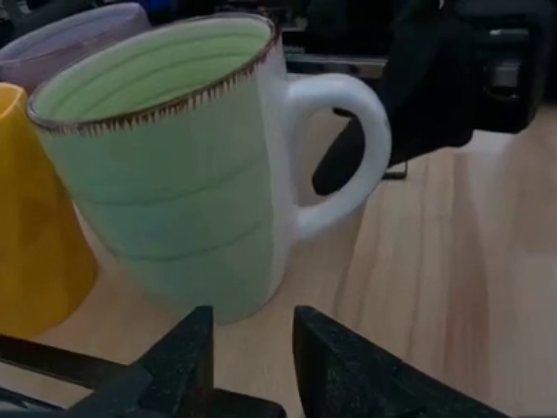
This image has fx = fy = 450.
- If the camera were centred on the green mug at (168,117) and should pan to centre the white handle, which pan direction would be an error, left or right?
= left
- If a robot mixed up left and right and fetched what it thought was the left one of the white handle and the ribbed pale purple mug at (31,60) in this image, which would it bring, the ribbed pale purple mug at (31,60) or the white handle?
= the white handle
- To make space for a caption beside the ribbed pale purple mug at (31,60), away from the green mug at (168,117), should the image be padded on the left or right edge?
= left
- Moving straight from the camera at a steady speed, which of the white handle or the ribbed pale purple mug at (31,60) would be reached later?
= the ribbed pale purple mug
